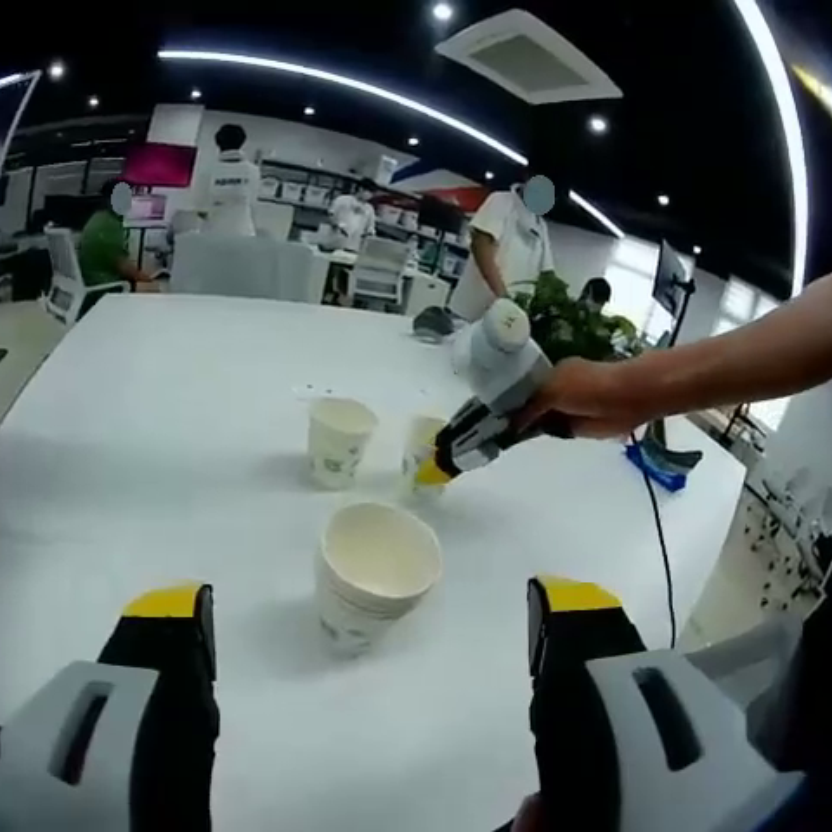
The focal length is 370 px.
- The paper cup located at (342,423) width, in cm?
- Somewhere near 6.2cm.
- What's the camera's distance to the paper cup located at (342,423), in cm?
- Roughly 38.8cm.
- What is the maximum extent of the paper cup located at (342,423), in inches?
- 4.0in end to end.
